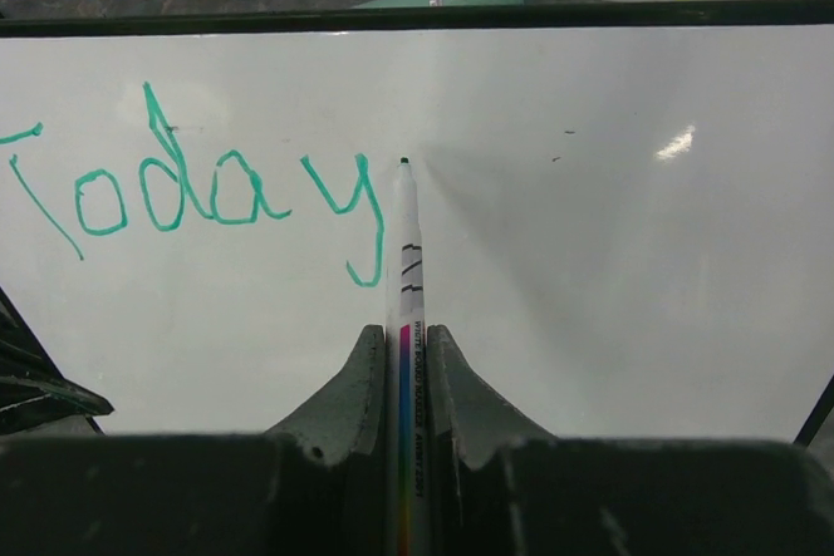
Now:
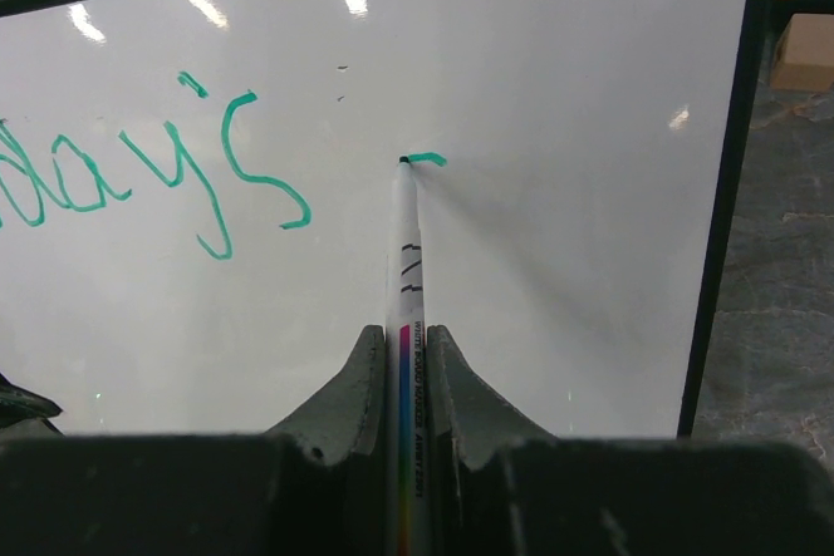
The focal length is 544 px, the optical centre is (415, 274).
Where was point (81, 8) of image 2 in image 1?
[313, 37]
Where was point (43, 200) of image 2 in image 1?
[185, 207]
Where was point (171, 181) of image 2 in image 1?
[340, 208]
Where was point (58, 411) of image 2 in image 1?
[110, 409]
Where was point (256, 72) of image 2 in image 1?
[475, 122]
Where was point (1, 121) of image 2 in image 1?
[171, 128]
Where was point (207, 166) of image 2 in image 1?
[385, 199]
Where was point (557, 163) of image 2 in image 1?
[741, 239]
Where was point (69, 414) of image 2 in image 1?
[118, 414]
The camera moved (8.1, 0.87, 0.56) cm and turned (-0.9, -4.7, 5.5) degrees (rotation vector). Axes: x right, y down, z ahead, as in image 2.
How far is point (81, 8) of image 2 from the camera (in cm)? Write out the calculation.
In image 1: (313, 37)
Lens distortion: small
Without the rotation = (313, 37) rotated by (0.9, 4.7, -5.5) degrees = (336, 39)
Disparity in x = 336 - 81 = 255 px
Pixels from centre = 336 - 415 = -79 px
Depth = (focal length · move right - pixels from centre · move ahead) / disparity = (544 · 8.1 - (-79) · 0.56) / 255 = (4406.4 - (-44.24)) / 255 = 4450.64 / 255 = 17.5 cm
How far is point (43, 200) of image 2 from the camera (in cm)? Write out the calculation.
In image 1: (185, 207)
Lens distortion: small
Without the rotation = (185, 207) rotated by (0.9, 4.7, -5.5) degrees = (230, 220)
Disparity in x = 230 - 43 = 187 px
Pixels from centre = 230 - 415 = -185 px
Depth = (focal length · move right - pixels from centre · move ahead) / disparity = (544 · 8.1 - (-185) · 0.56) / 187 = (4406.4 - (-103.6)) / 187 = 4510 / 187 = 24.1 cm
